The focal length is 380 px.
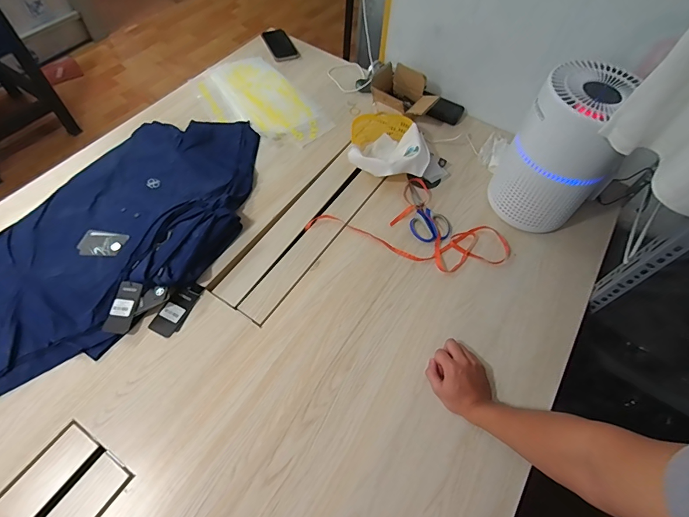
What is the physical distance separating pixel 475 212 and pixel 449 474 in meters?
0.561

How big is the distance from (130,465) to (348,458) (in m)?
0.345

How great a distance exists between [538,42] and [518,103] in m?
0.207

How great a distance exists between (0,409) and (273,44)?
1.161 metres

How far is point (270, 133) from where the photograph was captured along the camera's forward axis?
1004mm

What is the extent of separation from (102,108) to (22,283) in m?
1.768

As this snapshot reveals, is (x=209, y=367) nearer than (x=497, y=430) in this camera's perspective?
No

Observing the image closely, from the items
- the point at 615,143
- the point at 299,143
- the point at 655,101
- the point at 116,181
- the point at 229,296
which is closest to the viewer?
the point at 655,101

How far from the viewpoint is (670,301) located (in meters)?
0.838

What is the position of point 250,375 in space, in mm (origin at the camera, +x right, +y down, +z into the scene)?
(-170, 211, 683)

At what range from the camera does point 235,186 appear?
863 mm

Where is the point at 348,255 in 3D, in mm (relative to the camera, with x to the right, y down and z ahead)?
(10, -6, 821)

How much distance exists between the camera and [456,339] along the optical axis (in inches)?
28.95

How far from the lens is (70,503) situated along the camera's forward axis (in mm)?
569

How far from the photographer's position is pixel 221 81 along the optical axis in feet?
3.595

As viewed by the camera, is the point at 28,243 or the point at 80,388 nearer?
the point at 80,388

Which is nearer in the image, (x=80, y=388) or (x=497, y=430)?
(x=497, y=430)

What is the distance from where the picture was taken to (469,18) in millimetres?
1019

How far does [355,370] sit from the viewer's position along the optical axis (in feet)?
2.280

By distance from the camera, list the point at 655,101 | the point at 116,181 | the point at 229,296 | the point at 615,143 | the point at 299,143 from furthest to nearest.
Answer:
the point at 299,143
the point at 116,181
the point at 229,296
the point at 615,143
the point at 655,101

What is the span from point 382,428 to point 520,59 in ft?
3.274

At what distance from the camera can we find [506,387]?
2.266 feet

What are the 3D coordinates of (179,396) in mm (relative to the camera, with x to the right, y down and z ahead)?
(-286, 239, 655)
